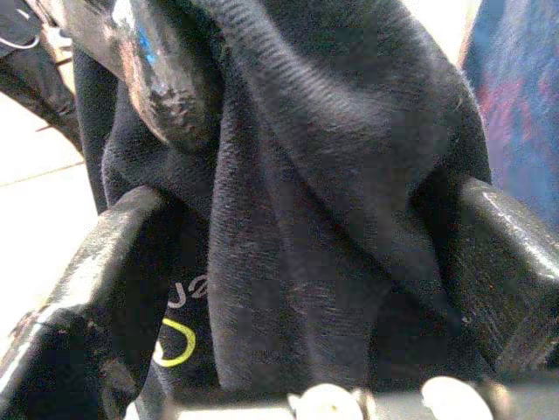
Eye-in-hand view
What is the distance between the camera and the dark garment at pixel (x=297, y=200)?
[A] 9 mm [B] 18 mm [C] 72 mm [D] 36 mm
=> [C] 72 mm
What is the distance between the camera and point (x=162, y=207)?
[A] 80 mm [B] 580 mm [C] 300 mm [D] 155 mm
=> [A] 80 mm
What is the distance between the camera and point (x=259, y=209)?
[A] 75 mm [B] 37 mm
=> [A] 75 mm
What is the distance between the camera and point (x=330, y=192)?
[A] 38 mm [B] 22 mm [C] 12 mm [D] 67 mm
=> [D] 67 mm
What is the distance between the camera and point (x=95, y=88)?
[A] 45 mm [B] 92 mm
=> [B] 92 mm
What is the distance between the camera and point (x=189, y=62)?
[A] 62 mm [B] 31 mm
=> [A] 62 mm
